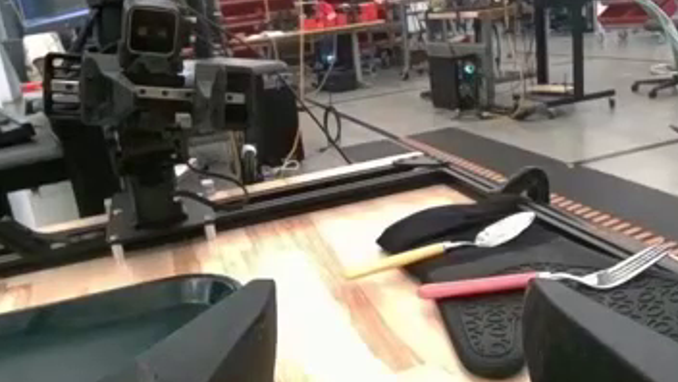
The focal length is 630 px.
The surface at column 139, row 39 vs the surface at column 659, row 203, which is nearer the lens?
surface at column 139, row 39
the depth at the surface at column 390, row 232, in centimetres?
64.1
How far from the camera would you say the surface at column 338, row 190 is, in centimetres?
82.3
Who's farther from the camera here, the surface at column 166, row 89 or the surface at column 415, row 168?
surface at column 415, row 168
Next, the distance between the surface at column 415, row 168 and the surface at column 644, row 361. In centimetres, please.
79.6
